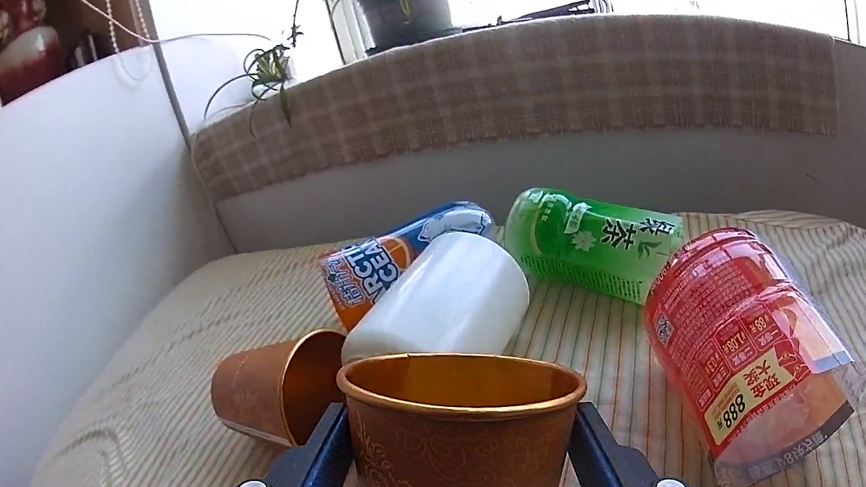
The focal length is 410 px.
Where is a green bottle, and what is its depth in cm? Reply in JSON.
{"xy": [595, 241], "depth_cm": 24.3}
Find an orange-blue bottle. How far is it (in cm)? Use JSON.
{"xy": [390, 261], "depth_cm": 26.7}
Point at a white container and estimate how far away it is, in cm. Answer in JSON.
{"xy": [443, 301], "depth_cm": 19.2}
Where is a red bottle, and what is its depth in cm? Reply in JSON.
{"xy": [741, 347], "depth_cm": 12.2}
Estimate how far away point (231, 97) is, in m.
0.61
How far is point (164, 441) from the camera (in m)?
0.24
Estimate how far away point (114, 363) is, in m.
0.36
